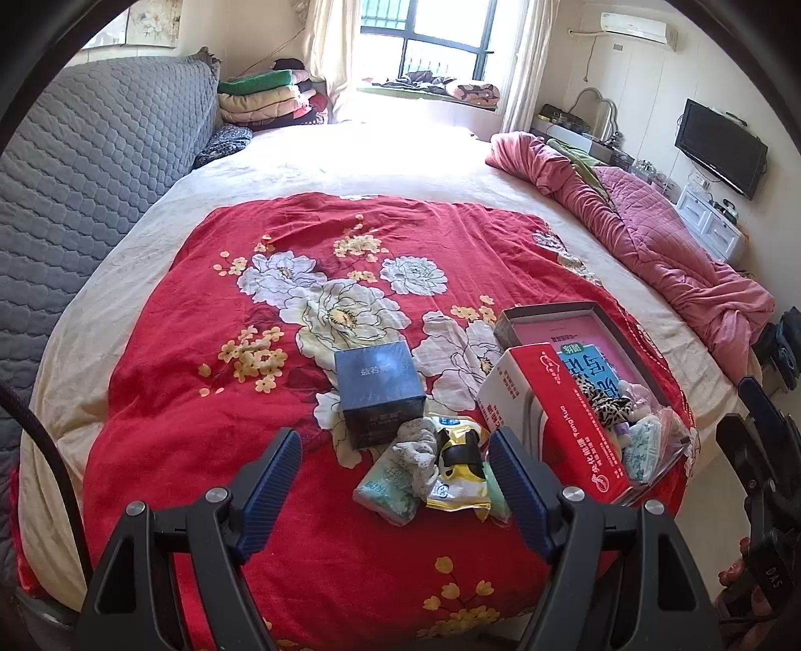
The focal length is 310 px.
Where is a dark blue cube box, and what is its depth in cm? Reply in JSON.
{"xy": [378, 391], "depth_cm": 26.4}
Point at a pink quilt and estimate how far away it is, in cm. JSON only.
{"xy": [651, 240], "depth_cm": 61.8}
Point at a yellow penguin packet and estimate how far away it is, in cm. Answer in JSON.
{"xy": [458, 471], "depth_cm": 23.6}
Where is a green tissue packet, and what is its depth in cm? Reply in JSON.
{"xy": [388, 489], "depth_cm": 23.6}
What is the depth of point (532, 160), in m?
0.885
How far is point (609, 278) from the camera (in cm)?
59.8
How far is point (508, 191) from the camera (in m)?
0.860
